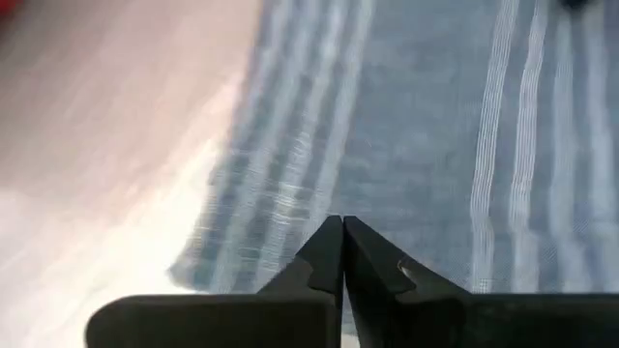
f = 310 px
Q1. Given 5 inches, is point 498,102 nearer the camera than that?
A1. nope

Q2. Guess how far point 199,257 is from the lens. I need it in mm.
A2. 176 millimeters

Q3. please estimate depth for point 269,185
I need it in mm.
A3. 182 millimeters

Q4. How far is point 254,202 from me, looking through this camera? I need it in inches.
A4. 7.1 inches

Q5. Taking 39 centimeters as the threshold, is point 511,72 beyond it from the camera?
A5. nope

